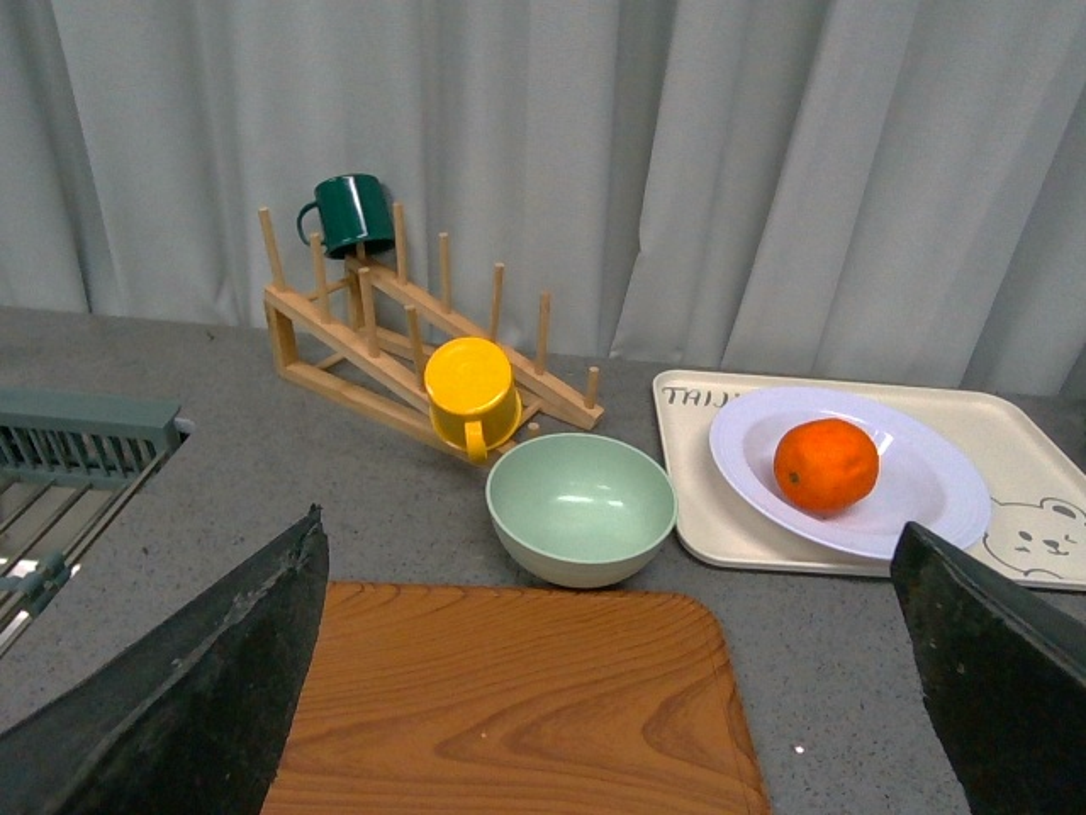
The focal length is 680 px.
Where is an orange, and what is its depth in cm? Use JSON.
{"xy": [823, 459], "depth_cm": 51.6}
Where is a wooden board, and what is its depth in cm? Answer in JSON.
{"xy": [450, 700], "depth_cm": 39.0}
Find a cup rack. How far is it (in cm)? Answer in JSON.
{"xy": [370, 343], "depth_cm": 61.2}
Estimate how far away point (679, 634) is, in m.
0.44
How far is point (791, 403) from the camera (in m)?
0.66
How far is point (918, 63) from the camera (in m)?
0.58
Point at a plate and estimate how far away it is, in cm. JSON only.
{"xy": [929, 484], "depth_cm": 59.1}
